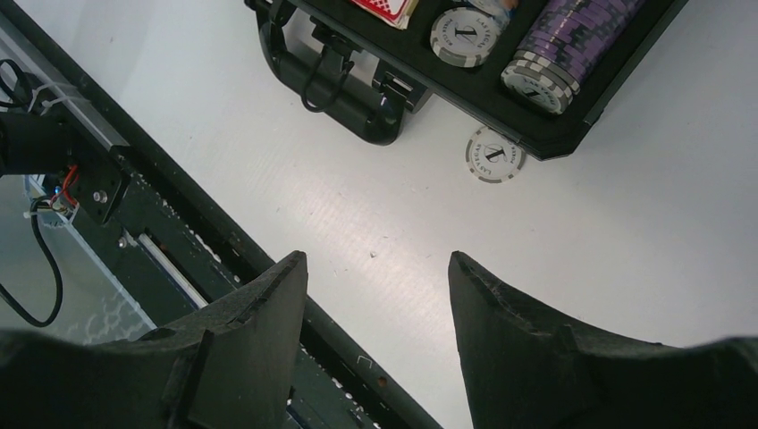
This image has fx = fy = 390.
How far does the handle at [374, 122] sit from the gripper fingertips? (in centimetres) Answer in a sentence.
The Euclidean distance from the gripper fingertips to the handle at [374, 122] is 14.7 cm.
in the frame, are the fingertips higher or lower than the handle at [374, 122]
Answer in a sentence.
In the frame, the fingertips appear lower than the handle at [374, 122].
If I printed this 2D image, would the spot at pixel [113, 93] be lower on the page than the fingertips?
No.
